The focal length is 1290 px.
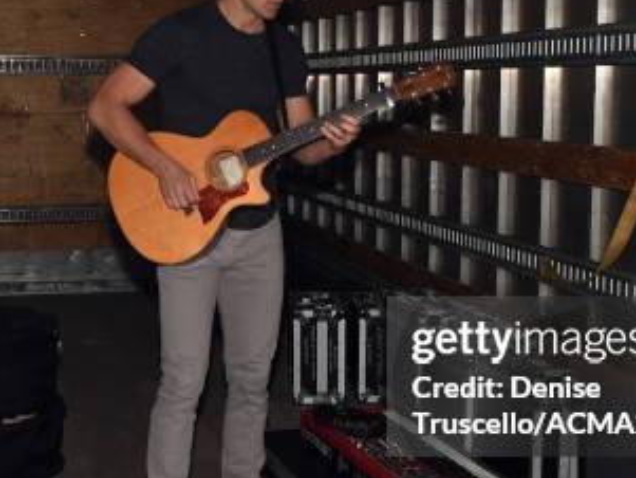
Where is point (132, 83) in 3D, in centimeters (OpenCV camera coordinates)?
(-61, -51, 417)

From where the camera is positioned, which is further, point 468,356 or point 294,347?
point 294,347

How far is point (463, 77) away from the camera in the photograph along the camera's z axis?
561cm

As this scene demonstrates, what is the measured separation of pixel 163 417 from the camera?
4.30 metres

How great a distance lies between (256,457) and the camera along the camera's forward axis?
4.56 m

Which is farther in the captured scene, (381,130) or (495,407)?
(381,130)

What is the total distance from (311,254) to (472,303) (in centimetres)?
268

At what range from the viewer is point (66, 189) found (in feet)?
32.1

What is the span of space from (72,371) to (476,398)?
10.2 feet

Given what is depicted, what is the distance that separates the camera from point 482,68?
5.36 metres

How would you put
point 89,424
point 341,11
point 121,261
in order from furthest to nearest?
point 121,261 > point 341,11 > point 89,424

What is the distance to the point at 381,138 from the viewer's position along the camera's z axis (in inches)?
263

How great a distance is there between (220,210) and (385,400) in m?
2.14

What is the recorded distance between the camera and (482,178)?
554 centimetres

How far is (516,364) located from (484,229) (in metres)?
0.85

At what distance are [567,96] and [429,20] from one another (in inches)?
57.7

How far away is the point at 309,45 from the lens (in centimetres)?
836

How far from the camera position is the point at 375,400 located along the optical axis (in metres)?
6.32

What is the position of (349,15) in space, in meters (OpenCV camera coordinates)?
(0.18, -1.28, 7.41)

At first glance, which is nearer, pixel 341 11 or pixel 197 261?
pixel 197 261

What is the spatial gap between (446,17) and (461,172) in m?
0.71

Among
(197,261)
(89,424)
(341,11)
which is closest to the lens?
(197,261)

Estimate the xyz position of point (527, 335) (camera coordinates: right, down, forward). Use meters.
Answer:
(0.79, 0.36, 4.90)
